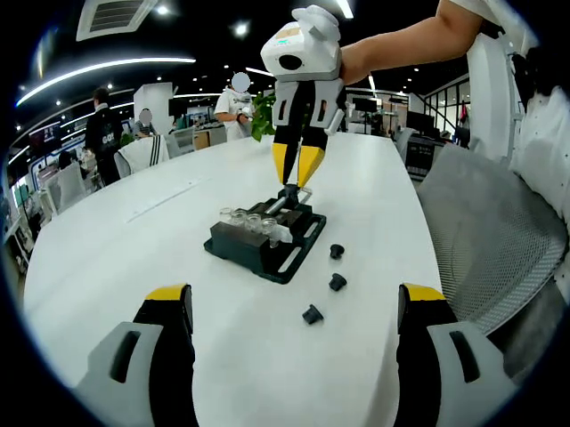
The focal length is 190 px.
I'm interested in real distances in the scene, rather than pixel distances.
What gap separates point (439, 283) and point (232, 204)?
0.39m

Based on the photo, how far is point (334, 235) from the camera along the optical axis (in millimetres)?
275

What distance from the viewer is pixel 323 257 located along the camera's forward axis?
0.23 m

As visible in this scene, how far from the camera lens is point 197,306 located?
162 mm

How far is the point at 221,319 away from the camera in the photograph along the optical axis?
0.15 meters

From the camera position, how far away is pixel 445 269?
0.20 metres

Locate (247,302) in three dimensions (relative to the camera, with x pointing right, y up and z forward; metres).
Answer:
(-0.046, -0.099, 0.172)

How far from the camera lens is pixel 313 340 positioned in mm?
134

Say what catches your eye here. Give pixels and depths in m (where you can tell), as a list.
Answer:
- vise [268,258]: 0.206 m
- grey mesh chair [499,231]
- stoppers [337,281]: 0.182 m

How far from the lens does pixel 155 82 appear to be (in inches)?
140.70

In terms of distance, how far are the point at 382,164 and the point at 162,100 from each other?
19.914 ft

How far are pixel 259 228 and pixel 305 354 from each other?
14.3cm

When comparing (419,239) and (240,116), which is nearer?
(419,239)

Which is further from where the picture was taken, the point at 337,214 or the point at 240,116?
the point at 240,116

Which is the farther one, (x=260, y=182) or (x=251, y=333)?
(x=260, y=182)

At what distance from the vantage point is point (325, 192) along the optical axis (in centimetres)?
42.1

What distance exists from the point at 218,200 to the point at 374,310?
365 millimetres

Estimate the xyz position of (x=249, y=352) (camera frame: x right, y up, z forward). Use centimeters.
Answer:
(-3.6, -12.5, 12.3)
